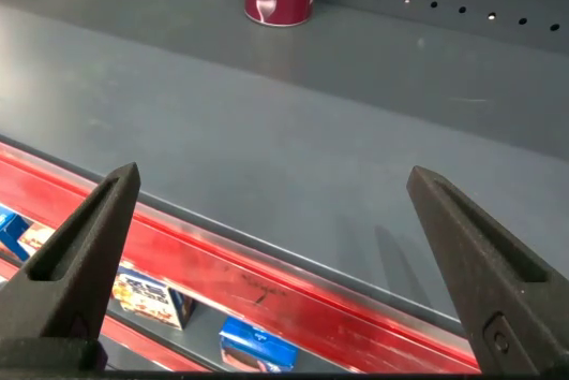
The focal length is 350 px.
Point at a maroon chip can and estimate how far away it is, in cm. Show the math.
Location: (285, 14)
Opposite edges: (245, 10), (311, 10)
Size in pixels = 311 - 245 = 66 px
Physical size ~ 6.3 cm
Depth = focal length * physical size / size in pixels = 350 * 6.3 / 66 = 33.4 cm
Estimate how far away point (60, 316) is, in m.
0.070
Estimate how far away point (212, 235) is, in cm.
17.4
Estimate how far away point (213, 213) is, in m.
0.181
